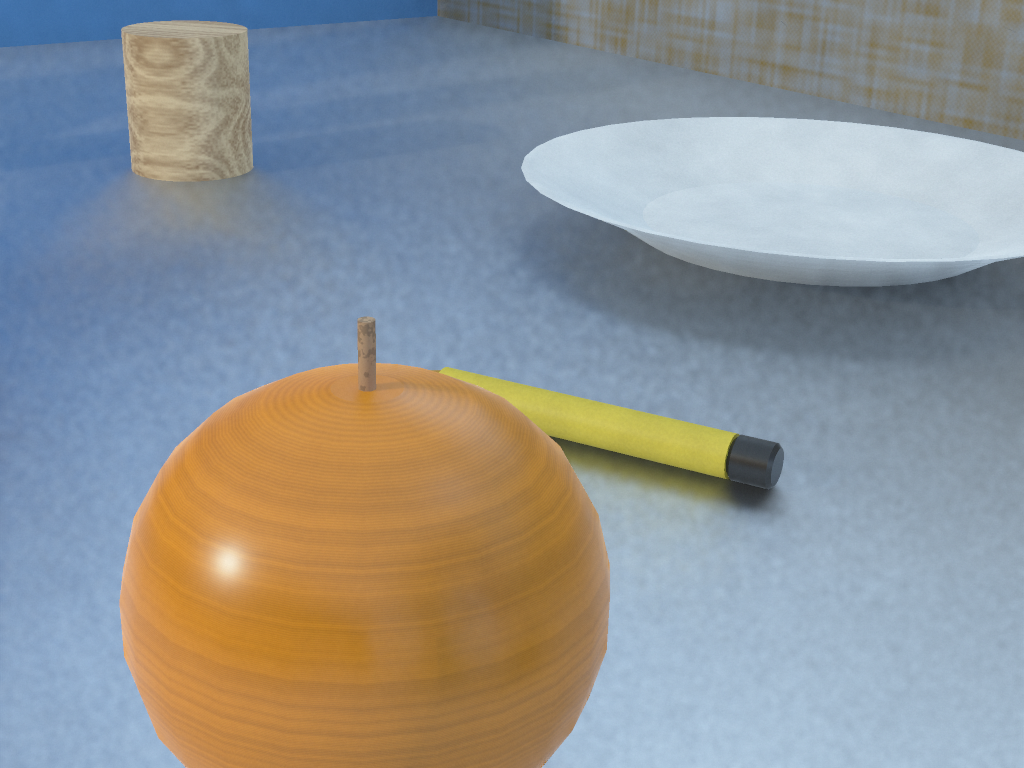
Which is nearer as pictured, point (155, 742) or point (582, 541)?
point (582, 541)

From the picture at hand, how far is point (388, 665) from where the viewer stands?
17.4 centimetres

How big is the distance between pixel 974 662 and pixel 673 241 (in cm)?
21.2

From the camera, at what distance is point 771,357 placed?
39.9 cm

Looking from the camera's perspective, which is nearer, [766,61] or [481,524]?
[481,524]

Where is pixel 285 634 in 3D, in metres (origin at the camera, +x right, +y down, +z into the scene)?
(-0.028, 0.031, 0.173)

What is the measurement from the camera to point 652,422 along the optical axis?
327 millimetres

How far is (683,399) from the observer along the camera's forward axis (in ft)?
1.21

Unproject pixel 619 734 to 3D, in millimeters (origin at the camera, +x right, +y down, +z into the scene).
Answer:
(18, 58, 233)

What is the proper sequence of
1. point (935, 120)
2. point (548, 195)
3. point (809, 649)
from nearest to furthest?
point (809, 649)
point (548, 195)
point (935, 120)

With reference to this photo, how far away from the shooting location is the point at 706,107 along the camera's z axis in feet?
2.44

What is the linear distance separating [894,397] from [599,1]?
591mm

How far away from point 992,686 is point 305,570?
0.449ft

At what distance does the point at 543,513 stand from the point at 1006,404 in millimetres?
223

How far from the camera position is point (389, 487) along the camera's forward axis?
179mm

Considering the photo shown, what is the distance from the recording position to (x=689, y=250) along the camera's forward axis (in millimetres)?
459

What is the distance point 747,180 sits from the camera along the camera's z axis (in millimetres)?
575
